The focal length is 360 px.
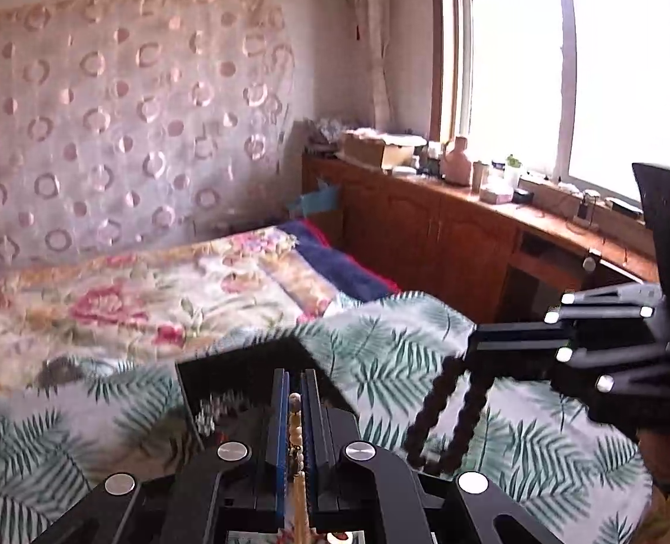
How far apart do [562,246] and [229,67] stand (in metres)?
1.881

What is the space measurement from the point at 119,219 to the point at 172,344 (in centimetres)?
131.8

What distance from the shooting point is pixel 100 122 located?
4.889 feet

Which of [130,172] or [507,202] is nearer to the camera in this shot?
[507,202]

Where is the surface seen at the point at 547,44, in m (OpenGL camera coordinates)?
(1.093, 1.131, -1.307)

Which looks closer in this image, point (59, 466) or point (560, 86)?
point (59, 466)

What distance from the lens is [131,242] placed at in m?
1.847

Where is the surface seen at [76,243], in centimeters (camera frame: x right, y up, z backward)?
(-142.6, 18.1, -163.3)

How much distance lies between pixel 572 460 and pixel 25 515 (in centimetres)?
52.8

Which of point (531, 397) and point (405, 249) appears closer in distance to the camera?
point (531, 397)

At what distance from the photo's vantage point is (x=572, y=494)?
244 mm

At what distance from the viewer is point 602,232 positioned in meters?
1.214

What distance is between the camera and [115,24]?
4.257 ft

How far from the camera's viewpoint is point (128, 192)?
1734mm

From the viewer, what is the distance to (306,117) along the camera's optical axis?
2191 mm

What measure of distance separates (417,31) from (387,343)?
80.57 inches

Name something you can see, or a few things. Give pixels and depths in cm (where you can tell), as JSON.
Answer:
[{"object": "window", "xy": [572, 67]}, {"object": "floral bedspread", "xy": [155, 302], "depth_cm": 100.4}]

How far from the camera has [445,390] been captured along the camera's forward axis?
179 mm
